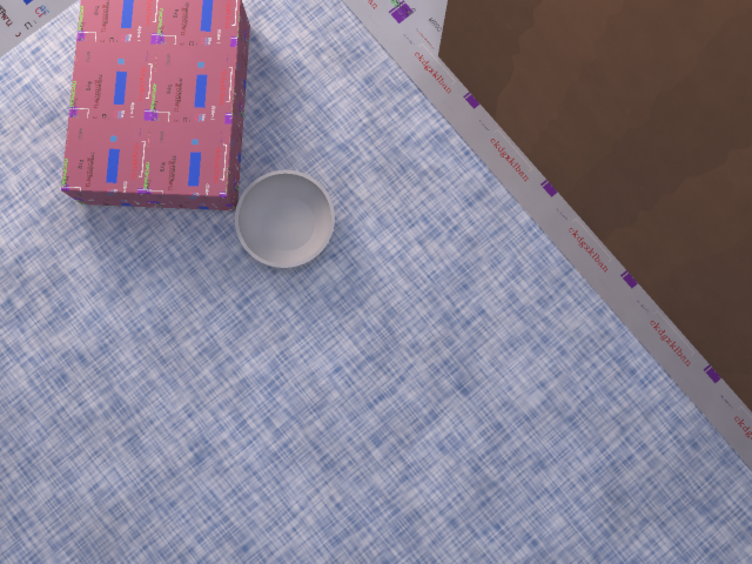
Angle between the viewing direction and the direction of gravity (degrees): 9
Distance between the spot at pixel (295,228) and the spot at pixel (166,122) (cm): 13.9
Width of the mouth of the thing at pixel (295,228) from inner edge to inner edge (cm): 7.9
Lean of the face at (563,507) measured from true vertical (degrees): 90
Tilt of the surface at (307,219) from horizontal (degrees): 1
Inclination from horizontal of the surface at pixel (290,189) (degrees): 37
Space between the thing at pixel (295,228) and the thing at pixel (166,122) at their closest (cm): 0.4
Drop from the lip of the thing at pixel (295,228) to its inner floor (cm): 2.1
